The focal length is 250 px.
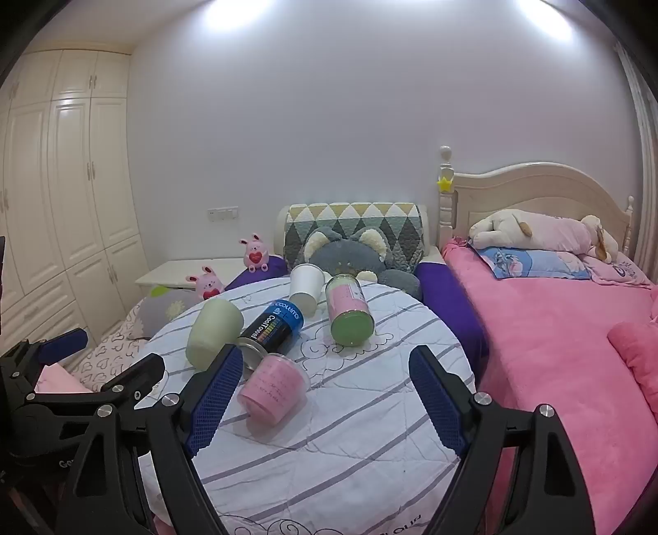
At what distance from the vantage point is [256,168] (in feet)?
4.25

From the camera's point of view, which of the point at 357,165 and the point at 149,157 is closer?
the point at 357,165

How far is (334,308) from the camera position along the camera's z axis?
0.38 metres

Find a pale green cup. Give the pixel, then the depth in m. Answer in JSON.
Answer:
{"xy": [212, 331], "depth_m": 0.334}

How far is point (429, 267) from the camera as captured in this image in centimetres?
97.9

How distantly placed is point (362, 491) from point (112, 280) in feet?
6.93

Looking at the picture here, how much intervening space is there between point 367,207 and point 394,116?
50.0 cm

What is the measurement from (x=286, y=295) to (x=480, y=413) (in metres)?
0.50

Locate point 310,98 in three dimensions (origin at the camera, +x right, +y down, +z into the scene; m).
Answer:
(-0.076, -0.945, 1.057)

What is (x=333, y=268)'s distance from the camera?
103.5cm

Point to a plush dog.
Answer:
(543, 235)

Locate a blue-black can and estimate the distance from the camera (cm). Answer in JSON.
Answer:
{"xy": [274, 329], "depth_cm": 34.3}

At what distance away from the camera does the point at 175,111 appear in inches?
46.84

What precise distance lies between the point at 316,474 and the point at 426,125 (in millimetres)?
1352

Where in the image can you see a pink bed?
(555, 329)

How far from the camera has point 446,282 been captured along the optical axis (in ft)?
2.75

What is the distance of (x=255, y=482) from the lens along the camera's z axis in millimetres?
181

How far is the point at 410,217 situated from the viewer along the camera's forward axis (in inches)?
43.31

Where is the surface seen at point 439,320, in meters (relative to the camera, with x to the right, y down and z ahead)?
(0.200, 0.069, 0.413)

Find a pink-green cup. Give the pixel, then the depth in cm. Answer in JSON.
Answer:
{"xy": [350, 315], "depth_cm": 35.5}

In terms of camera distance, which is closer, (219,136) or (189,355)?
(189,355)

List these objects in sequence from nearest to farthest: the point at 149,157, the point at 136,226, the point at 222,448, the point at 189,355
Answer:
the point at 222,448 → the point at 189,355 → the point at 149,157 → the point at 136,226

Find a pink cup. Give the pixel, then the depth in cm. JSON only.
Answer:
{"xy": [274, 389], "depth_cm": 24.8}
